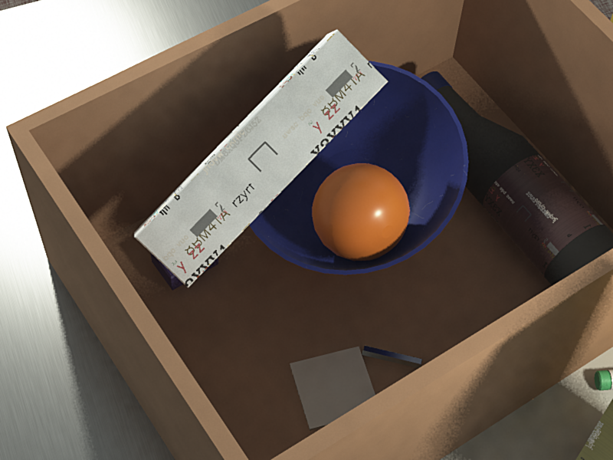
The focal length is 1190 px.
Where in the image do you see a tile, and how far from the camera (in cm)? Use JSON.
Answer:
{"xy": [331, 386], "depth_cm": 86.9}

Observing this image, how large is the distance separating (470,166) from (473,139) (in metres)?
0.023

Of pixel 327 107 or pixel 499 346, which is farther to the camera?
pixel 327 107

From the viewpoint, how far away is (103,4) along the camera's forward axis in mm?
1066

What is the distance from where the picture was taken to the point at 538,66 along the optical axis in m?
0.931

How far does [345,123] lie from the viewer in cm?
78.9

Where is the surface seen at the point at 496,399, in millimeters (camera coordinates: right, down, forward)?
(130, 115, 813)

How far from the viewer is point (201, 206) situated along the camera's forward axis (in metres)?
0.779

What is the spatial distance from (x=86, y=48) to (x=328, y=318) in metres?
0.336

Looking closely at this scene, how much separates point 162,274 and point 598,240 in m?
0.328

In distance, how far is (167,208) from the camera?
776 mm

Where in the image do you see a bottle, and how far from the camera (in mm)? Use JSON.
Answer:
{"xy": [526, 194], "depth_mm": 898}

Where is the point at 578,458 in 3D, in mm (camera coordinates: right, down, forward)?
(178, 149, 779)

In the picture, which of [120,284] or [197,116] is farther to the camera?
[197,116]

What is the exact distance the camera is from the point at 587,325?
805mm

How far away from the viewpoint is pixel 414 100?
0.855 meters

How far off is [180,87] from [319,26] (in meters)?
0.120

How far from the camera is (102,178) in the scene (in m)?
0.870
